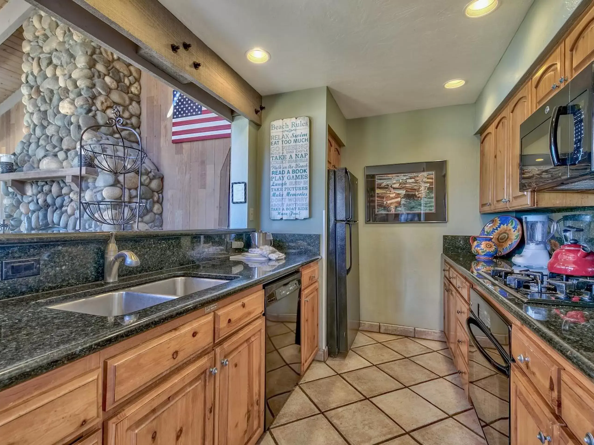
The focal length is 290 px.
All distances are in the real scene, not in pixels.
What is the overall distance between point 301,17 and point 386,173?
74.7 inches

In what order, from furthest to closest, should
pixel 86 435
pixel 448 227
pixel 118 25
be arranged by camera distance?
1. pixel 448 227
2. pixel 118 25
3. pixel 86 435

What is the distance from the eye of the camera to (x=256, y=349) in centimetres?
148

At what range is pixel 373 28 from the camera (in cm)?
177

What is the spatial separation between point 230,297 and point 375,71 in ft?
6.76

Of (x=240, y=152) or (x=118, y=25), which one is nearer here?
(x=118, y=25)

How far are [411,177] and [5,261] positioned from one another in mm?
3147

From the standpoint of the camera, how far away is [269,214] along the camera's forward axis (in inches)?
106

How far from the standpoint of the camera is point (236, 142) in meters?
2.62

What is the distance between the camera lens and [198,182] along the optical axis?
10.8ft

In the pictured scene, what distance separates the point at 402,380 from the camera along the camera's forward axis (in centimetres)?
220

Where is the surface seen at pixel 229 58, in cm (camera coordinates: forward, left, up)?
(210, 50, 121)

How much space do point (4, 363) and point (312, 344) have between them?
210 cm

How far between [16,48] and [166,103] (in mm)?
2555

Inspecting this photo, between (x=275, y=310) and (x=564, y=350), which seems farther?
(x=275, y=310)

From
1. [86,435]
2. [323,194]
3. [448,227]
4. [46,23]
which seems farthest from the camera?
[46,23]

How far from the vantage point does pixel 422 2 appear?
156 centimetres

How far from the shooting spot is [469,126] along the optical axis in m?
2.93

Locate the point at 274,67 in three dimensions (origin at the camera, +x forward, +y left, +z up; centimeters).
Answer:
(222, 18, 121)

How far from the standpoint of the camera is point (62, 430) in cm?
60

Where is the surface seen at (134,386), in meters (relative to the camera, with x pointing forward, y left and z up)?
(0.78, 0.45, -0.45)

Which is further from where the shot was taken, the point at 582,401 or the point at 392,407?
the point at 392,407

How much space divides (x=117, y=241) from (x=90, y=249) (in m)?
0.14
